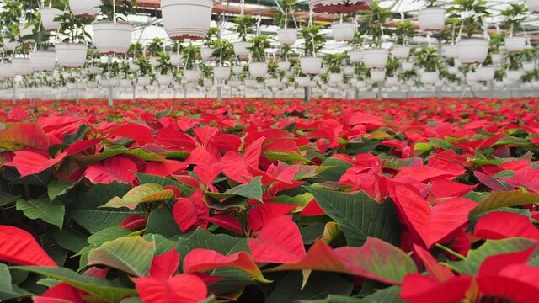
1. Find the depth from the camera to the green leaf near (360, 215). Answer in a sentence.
That's 100.4cm.
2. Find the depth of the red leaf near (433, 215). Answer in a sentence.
That's 97.3cm.
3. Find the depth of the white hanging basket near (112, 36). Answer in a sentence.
That's 494.0cm.
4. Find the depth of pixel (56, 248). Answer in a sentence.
That's 122.2cm.
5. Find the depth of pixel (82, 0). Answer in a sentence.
That's 515.8cm.
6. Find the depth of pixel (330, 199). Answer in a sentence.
That's 101.0cm.
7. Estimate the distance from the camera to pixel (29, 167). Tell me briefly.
Depth: 118.5cm.
